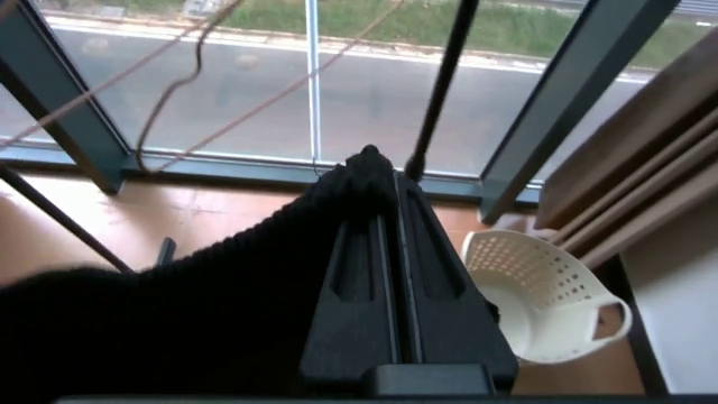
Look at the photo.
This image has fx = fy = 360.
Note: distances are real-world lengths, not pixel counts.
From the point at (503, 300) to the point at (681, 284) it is 0.5 m.
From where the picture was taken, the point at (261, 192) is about 1.5 m away.
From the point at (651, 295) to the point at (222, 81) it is 1.6 m.
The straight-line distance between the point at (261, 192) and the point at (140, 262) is 0.5 m.
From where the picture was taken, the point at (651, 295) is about 1.3 m away.
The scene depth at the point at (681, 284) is 1.1 m.
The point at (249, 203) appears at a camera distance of 1.5 m.
